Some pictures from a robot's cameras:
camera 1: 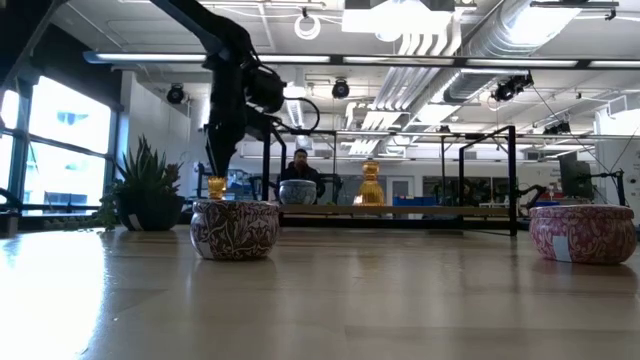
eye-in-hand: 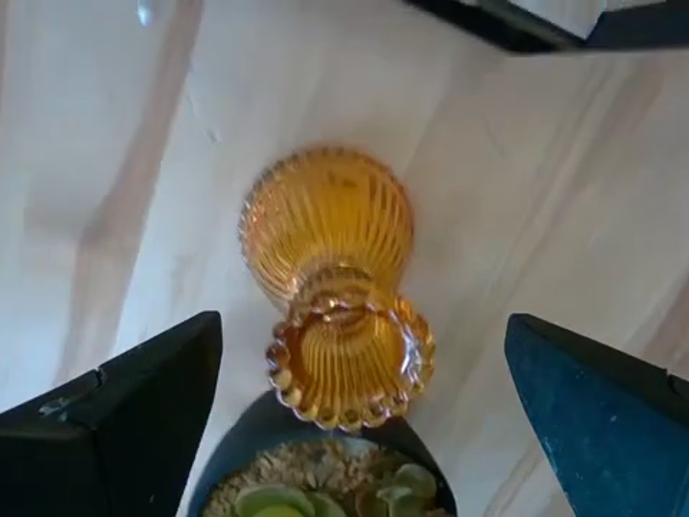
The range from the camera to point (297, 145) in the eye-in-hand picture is 7 inches.
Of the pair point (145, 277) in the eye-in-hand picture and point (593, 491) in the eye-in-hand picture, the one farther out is point (145, 277) in the eye-in-hand picture.
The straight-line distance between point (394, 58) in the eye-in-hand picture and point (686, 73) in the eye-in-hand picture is 4 inches.
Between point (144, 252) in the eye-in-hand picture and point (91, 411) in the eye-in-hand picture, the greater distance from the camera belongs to point (144, 252) in the eye-in-hand picture.
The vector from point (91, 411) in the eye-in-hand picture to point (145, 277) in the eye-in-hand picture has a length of 5 inches.
